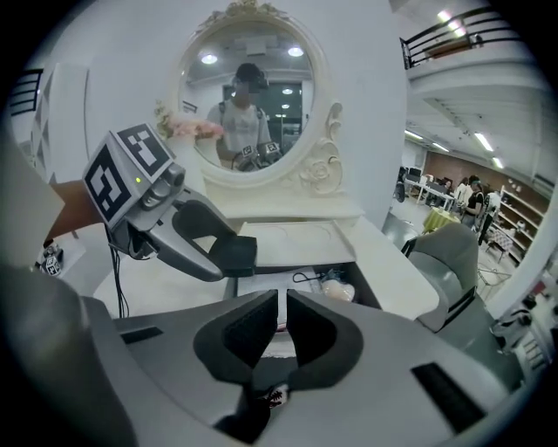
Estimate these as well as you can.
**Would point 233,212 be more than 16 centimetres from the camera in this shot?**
Yes.

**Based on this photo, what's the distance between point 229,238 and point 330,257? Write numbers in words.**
Eighteen centimetres.

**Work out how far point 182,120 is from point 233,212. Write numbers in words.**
Thirty centimetres.

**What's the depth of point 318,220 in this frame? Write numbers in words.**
Thirty-seven centimetres.

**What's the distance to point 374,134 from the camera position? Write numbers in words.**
Thirty-seven centimetres.

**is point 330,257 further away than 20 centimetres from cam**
Yes.

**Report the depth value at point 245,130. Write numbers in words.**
Thirty-nine centimetres.

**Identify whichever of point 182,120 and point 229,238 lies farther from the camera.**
Point 182,120.

